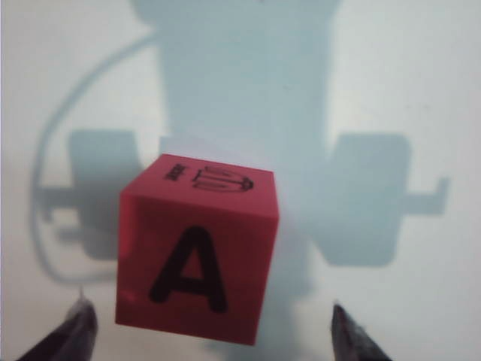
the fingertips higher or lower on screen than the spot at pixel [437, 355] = Higher.
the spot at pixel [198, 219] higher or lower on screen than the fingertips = Higher.
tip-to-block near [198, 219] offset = 0.7 centimeters to the left, 1.4 centimeters up, 2.4 centimeters forward.
